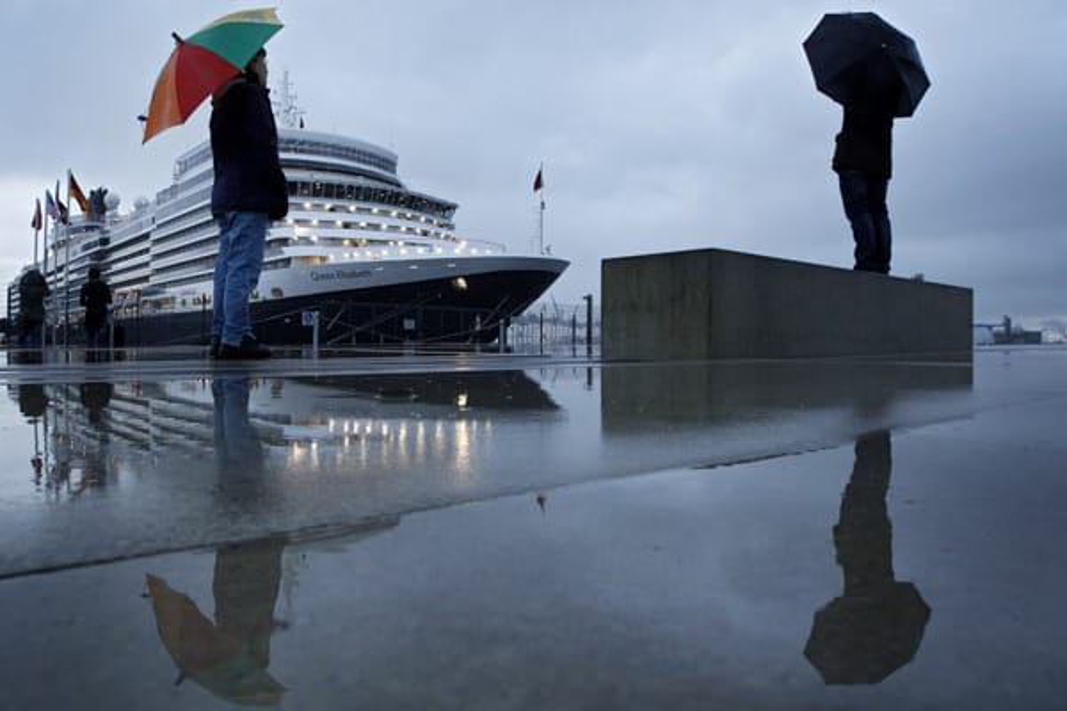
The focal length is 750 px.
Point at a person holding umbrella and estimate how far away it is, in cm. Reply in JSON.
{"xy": [233, 155], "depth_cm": 400.3}
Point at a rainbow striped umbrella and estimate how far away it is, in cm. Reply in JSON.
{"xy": [207, 64], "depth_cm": 373.9}
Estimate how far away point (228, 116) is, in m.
3.983
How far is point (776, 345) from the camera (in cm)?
556.7
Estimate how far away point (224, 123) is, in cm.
398.7
